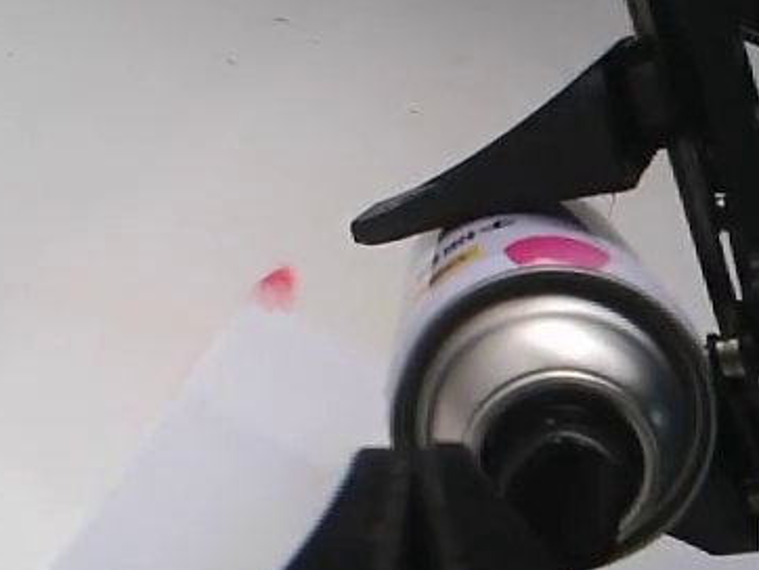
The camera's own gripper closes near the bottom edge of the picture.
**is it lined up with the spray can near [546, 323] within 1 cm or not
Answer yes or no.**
no

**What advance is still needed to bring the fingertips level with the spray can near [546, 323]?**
about 4.4 cm

